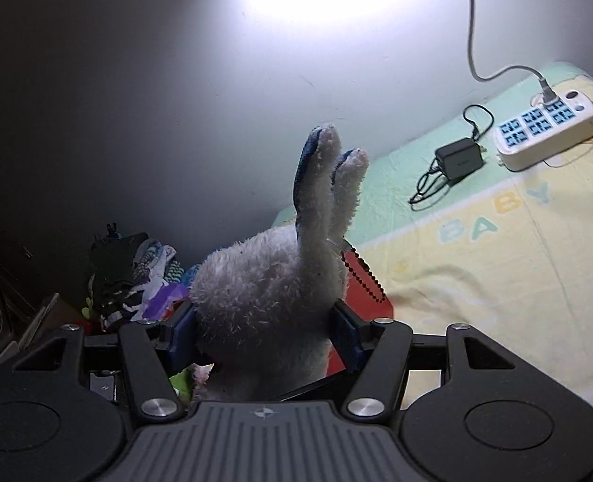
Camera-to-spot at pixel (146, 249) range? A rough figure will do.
roughly 38 inches
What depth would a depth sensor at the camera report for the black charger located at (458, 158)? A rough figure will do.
roughly 19 inches
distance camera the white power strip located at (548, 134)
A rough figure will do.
roughly 14 inches
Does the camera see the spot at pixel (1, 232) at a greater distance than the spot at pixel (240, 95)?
yep
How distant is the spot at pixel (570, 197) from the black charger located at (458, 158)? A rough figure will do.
roughly 8 inches
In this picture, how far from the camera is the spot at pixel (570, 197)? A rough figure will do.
roughly 13 inches
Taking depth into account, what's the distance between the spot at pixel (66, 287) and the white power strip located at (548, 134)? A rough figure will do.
roughly 80 inches
